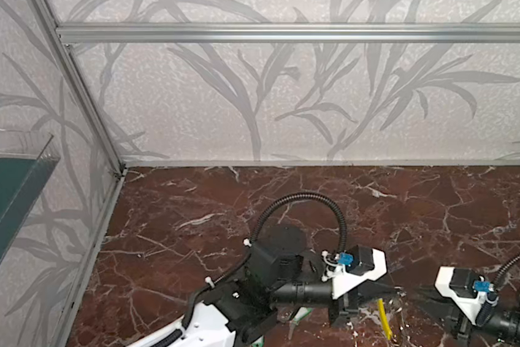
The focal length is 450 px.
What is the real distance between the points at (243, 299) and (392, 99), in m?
0.726
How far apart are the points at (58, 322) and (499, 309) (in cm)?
91.1
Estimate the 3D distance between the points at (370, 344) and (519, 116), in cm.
71.1
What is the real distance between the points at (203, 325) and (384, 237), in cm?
63.0
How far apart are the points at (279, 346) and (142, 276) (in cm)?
35.6
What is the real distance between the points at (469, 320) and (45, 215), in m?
0.866
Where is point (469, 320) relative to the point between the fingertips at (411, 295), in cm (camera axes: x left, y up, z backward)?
-6.3, -1.9, 7.9
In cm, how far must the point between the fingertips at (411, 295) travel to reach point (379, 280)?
12.8
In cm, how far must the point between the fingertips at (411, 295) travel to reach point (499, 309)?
13.0
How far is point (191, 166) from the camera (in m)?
1.237
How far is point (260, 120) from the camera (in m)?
1.174
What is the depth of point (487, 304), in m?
0.584
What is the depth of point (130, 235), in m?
1.089
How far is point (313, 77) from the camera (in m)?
1.081
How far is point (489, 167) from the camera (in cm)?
124.2
